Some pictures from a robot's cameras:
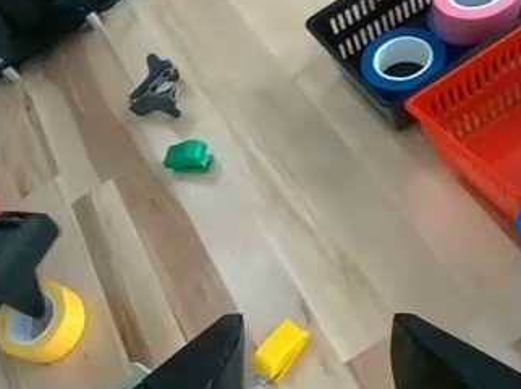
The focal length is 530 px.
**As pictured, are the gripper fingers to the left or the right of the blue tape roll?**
Left

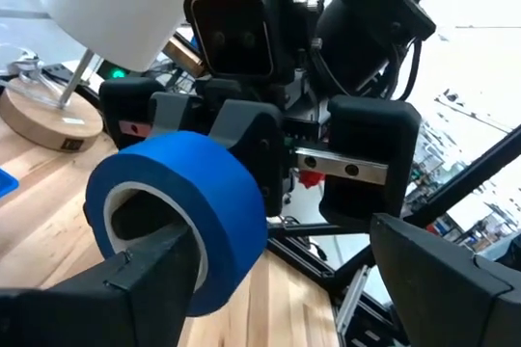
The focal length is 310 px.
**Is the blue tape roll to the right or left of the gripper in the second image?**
Left

